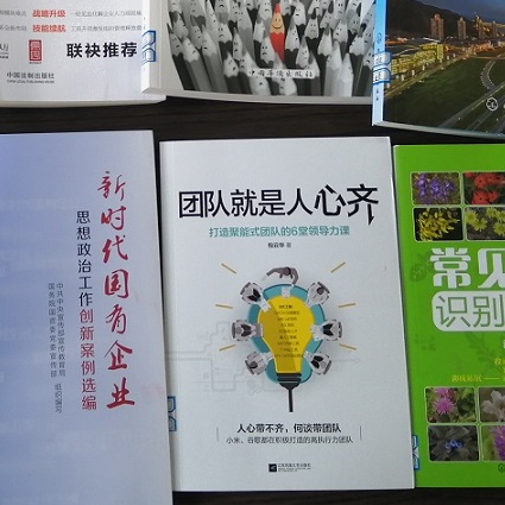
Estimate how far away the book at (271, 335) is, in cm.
52.0
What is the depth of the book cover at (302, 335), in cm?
52.0
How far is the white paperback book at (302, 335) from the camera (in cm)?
52.0
